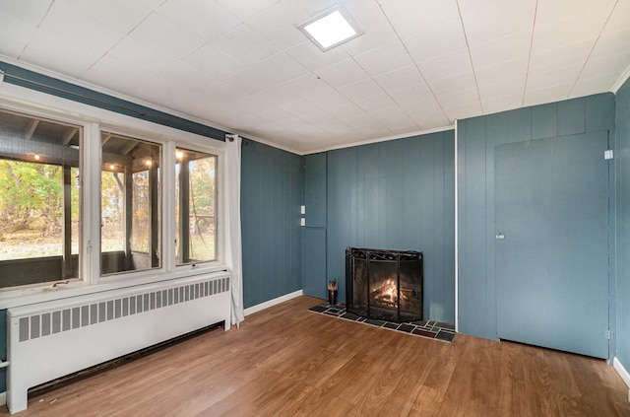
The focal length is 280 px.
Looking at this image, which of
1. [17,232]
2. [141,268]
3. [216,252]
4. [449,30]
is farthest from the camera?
[216,252]

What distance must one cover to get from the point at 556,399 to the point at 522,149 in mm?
2277

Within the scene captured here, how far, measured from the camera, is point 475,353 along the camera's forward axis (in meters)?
2.84

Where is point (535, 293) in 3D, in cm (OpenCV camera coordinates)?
(229, 88, 292)

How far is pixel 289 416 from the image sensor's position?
6.39 ft

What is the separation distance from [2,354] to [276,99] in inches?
117

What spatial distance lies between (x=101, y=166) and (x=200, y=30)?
1.76 m

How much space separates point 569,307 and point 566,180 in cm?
124

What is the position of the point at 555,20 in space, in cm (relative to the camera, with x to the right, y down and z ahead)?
(142, -111, 166)

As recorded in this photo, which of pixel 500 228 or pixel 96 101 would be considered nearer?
pixel 96 101

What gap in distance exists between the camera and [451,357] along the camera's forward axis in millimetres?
2764

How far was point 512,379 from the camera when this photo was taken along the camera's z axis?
7.82 feet

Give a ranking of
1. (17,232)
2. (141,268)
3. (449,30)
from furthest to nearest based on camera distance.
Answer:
(141,268) → (17,232) → (449,30)

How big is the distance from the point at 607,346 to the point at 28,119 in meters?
5.45

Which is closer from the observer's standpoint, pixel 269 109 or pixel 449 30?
pixel 449 30

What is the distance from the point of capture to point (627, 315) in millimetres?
2287

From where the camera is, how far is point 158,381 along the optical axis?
2.36 metres

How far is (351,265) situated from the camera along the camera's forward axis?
4.18m

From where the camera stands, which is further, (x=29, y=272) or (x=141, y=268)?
(x=141, y=268)

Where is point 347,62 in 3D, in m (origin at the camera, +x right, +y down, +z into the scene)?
(0.25, -1.10, 2.12)

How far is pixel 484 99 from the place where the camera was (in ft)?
9.16

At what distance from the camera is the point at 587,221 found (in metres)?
2.70

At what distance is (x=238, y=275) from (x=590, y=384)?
3.54m
